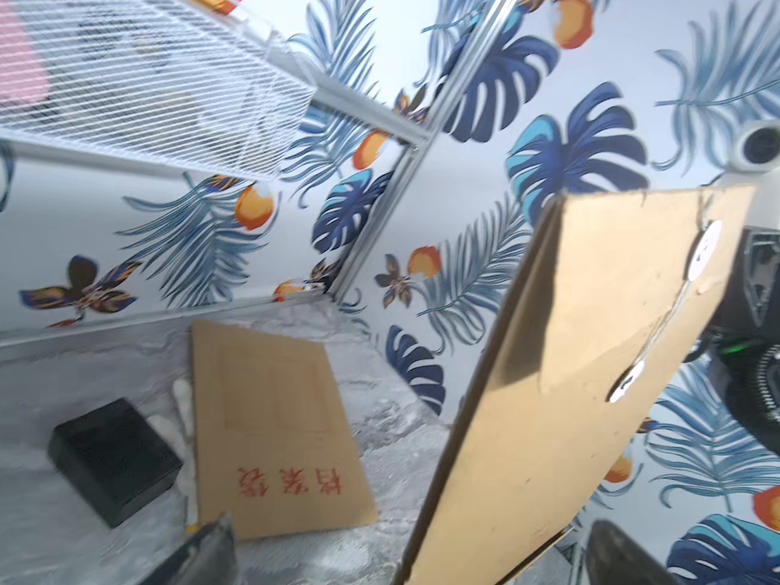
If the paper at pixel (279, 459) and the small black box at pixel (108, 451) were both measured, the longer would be the paper.
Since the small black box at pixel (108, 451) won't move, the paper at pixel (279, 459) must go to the left in the image to meet it.
